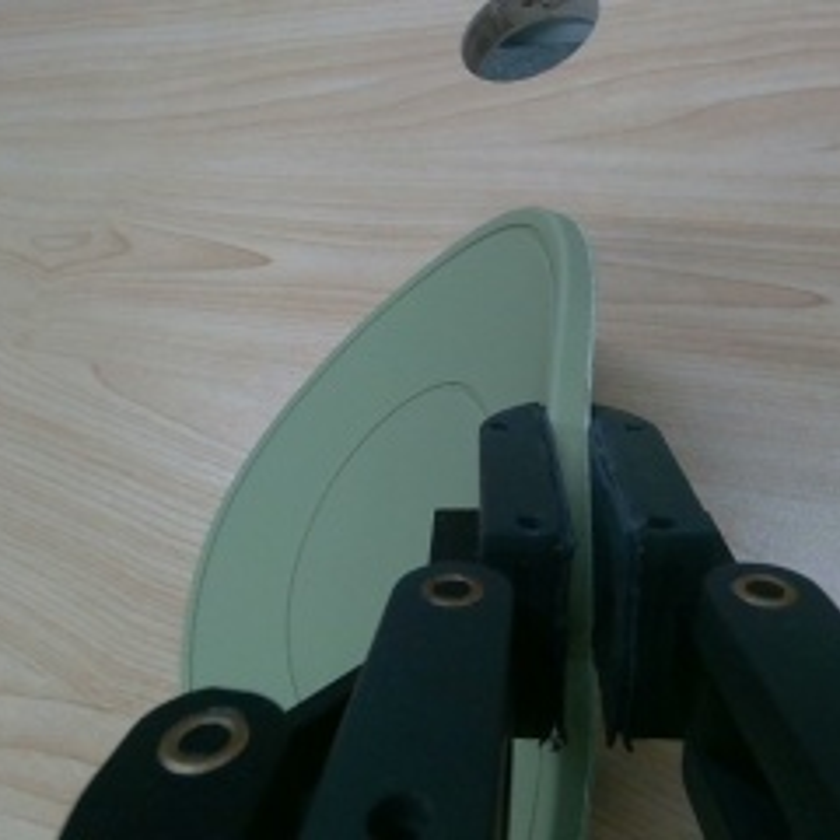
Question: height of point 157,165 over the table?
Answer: around 0.0 inches

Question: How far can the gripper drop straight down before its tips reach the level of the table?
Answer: around 2.8 inches

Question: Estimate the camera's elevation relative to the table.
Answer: around 6.8 inches

